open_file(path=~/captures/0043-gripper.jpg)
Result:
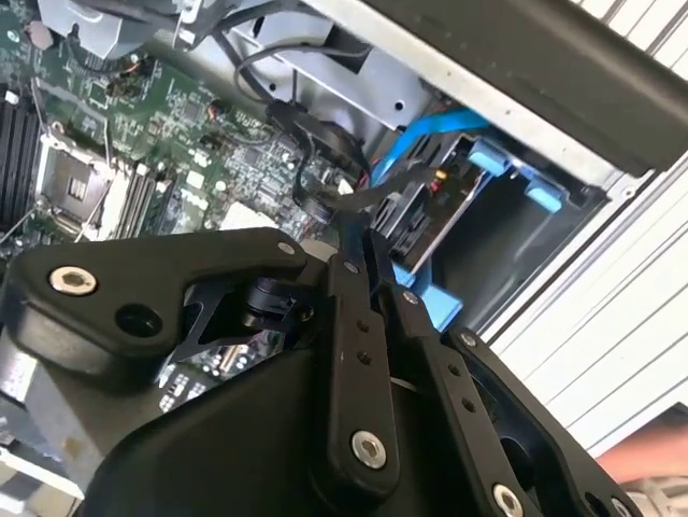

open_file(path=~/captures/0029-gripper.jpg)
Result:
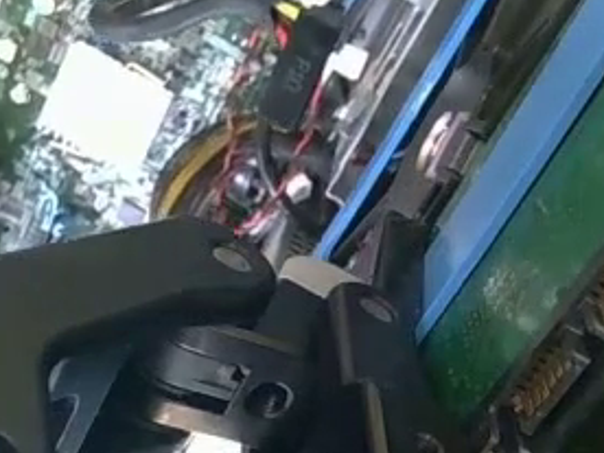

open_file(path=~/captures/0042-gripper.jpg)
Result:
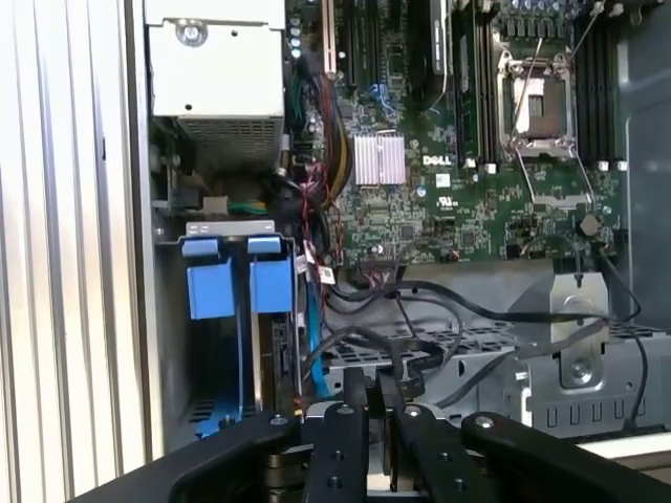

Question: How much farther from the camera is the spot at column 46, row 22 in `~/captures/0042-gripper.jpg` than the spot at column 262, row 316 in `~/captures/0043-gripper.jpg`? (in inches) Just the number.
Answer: 8.7

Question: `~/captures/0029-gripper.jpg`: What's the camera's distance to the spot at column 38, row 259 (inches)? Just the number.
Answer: 3.8

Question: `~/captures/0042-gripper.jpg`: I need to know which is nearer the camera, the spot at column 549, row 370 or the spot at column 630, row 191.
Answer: spot at column 549, row 370

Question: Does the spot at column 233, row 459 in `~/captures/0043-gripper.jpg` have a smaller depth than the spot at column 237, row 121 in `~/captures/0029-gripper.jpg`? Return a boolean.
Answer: true

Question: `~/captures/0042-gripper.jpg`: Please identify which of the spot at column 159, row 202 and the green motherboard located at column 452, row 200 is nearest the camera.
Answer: spot at column 159, row 202

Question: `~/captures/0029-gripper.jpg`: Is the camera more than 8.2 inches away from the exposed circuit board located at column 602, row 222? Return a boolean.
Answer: false

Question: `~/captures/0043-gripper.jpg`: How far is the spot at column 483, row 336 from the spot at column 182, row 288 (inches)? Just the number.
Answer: 7.0

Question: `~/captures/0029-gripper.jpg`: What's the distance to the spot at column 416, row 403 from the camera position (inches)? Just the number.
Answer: 3.8

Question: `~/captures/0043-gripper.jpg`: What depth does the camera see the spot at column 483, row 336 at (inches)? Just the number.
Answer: 8.7

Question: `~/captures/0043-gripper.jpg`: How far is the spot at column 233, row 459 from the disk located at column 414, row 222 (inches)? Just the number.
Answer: 6.6

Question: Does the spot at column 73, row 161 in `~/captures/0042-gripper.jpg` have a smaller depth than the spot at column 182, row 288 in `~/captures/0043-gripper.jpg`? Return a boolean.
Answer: false

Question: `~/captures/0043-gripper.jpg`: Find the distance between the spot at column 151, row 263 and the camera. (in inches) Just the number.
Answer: 3.3

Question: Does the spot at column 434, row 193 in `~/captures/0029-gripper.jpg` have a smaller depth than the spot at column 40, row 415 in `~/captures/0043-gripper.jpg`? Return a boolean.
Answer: false

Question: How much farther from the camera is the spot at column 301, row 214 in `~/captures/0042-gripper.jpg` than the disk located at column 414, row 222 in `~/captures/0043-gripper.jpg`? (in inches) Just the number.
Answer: 3.2

